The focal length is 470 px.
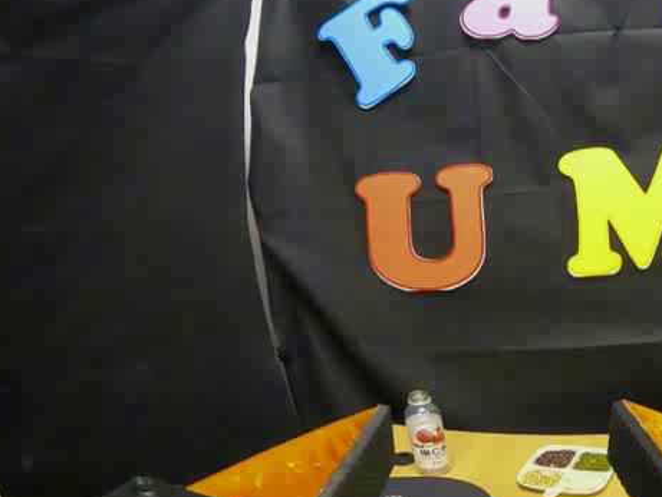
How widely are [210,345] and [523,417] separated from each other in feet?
2.378

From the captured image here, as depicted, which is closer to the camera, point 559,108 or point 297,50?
point 559,108

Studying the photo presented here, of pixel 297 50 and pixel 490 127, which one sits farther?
pixel 297 50

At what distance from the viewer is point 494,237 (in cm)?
85.7

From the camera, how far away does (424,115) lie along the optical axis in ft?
3.121

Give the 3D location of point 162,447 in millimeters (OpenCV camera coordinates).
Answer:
(-434, 501, 922)

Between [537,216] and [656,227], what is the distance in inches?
9.28

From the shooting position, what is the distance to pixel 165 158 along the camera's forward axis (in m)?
0.997

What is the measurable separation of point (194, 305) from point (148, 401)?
281 millimetres

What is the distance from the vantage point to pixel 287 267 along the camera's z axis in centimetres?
108.6

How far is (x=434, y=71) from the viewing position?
3.077 feet

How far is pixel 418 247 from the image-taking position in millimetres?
947

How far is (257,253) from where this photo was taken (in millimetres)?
1185

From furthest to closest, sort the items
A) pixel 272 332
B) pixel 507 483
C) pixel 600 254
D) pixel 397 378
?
pixel 272 332 → pixel 397 378 → pixel 600 254 → pixel 507 483

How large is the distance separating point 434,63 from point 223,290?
0.780 metres

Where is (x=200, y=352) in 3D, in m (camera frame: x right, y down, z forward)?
(-0.329, 0.274, 1.049)

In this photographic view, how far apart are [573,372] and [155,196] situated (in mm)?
963

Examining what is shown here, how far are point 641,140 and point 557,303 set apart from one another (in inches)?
15.83

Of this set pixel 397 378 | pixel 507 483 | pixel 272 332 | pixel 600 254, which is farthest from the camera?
pixel 272 332

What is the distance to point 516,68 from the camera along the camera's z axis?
839 millimetres

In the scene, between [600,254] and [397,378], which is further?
[397,378]

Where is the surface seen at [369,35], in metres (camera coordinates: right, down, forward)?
(0.057, -0.575, 1.002)

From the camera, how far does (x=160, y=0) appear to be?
0.893m
